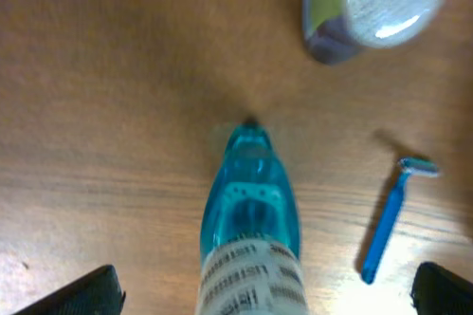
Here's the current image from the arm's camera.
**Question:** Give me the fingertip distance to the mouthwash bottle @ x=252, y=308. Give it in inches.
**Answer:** 0.9 inches.

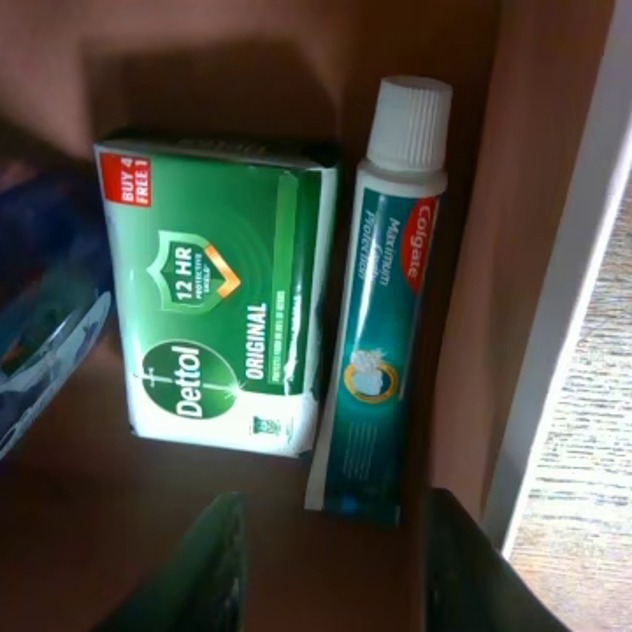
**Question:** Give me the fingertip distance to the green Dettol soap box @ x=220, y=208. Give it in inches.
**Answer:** 2.9 inches.

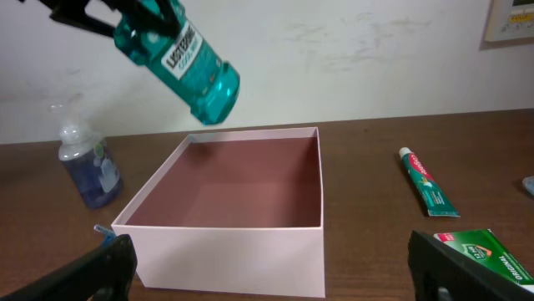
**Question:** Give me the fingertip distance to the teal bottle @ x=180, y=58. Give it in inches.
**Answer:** 8.1 inches.

